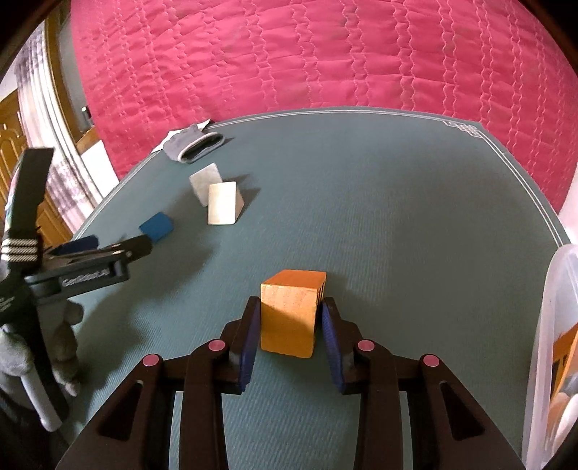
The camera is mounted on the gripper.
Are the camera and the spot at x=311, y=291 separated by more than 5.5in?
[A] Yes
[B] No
B
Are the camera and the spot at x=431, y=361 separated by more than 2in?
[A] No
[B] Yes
B
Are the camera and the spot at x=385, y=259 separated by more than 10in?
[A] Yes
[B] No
B
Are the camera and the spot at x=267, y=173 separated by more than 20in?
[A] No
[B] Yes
A
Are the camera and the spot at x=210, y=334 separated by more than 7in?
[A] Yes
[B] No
B
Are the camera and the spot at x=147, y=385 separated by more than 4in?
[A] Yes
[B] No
B
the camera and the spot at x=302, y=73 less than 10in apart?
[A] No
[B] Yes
A
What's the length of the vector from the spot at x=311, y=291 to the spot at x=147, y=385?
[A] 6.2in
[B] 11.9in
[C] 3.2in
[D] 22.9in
C
